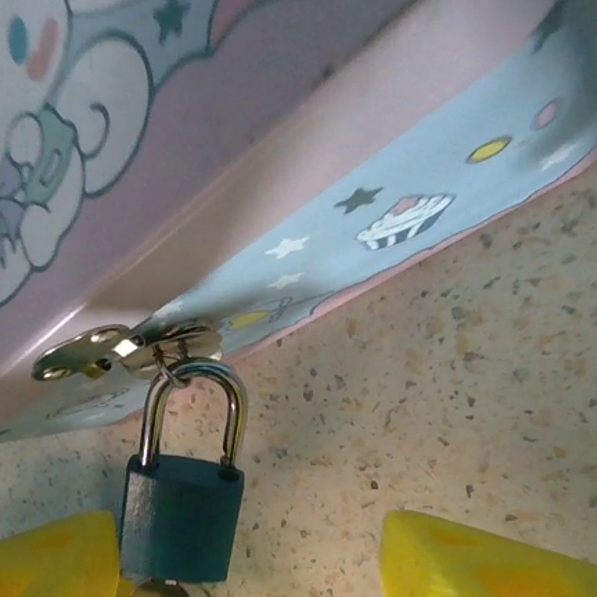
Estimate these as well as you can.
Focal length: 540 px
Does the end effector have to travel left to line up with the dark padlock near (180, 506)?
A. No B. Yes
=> B
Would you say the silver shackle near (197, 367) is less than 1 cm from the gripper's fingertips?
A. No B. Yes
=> A
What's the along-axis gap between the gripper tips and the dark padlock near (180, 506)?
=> 1.5 cm
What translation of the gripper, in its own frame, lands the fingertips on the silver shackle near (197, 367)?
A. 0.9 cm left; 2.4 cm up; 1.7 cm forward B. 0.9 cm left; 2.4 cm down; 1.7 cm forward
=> A
